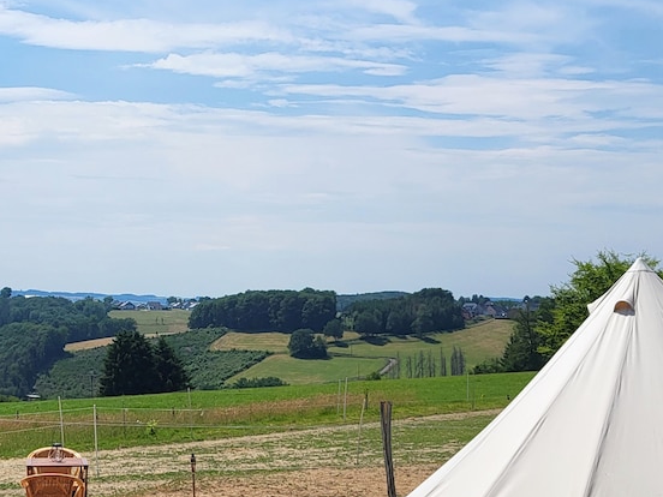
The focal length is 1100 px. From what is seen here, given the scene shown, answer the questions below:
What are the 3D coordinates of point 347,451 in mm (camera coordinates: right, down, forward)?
(332, 4342, 23322)

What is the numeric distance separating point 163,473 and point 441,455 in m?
5.97

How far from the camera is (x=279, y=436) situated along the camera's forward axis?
28.1 metres

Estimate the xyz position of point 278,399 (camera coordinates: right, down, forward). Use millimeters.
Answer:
(-2087, 5852, 42266)

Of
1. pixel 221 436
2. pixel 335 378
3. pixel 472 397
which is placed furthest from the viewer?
pixel 335 378

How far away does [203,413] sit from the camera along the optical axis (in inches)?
1340

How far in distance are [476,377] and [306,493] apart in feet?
122

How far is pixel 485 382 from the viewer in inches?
1949

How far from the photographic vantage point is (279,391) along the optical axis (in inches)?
1875

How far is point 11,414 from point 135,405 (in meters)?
9.07

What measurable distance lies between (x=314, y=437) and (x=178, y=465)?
6750mm

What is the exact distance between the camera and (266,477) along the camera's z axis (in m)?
18.4

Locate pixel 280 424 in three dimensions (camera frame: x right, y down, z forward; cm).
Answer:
(-151, 516, 3191)

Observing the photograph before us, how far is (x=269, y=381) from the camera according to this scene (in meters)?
77.9

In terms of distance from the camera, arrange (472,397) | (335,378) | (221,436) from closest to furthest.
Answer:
(221,436), (472,397), (335,378)

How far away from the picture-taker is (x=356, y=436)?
27.3m

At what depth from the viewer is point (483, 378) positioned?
169 feet

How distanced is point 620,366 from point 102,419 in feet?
82.7

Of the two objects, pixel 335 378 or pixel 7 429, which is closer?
pixel 7 429

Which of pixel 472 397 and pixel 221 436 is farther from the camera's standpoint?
pixel 472 397

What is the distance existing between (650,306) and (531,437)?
5.85 ft

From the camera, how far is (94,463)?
21483 mm
